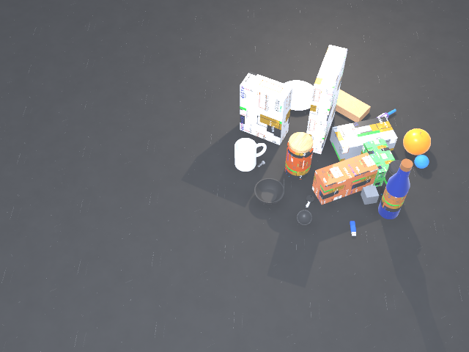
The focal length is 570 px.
* **the bowl @ column 269, row 191 range from camera:** 1.71 metres.
* **the spot at column 176, row 303 range from camera:** 1.51 metres.
* **the bottle @ column 396, row 191 range from camera:** 1.55 metres.
* **the spot at column 459, row 75 range from camera:** 2.00 metres.
* **the box @ column 344, row 178 range from camera:** 1.63 metres.
* **the spot at column 338, row 98 range from camera:** 1.90 metres.
* **the spot at column 234, row 31 distance from lens:** 2.14 metres.
* **viewer distance to the spot at column 253, row 66:** 2.03 metres.
